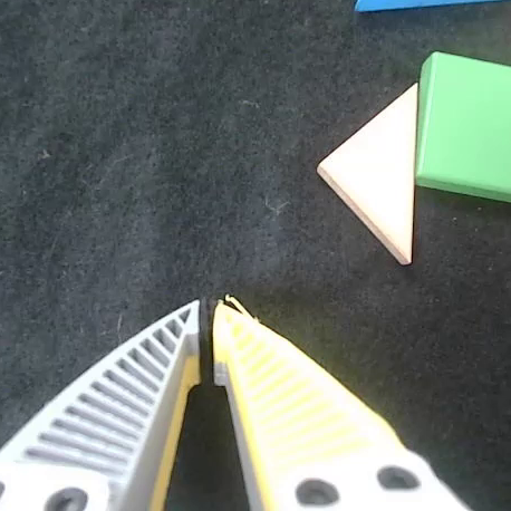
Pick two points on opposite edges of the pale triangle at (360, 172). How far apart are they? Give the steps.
Physical span: about 2.6 cm
Edges: (317, 171), (413, 174)
Span in pixels = sqrt((413 - 317)^2 + (174 - 171)^2) = 96 px
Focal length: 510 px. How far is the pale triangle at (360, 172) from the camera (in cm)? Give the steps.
Depth = focal length * physical span / span in pixels = 510 * 2.6 / 96 = 13.8 cm
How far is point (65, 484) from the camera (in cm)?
7.0
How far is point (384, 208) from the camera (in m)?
0.14
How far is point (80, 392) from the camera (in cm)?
9.4
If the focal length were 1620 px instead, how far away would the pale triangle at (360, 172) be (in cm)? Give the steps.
Depth = focal length * physical span / span in pixels = 1620 * 2.6 / 96 = 43.9 cm
